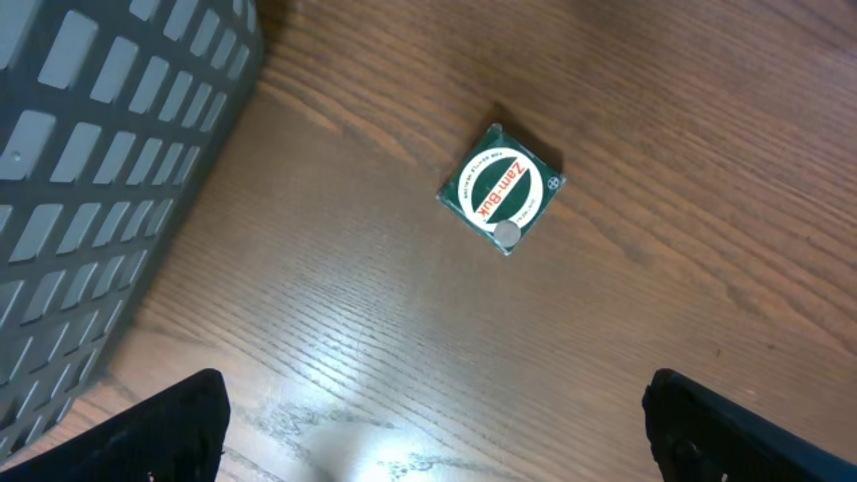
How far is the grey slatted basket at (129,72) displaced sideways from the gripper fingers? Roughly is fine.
left 12 cm
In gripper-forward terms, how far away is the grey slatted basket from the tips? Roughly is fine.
~12 cm
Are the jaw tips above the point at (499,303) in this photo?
no
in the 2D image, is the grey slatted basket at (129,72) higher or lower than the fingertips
higher
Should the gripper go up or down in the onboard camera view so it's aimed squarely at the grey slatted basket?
up
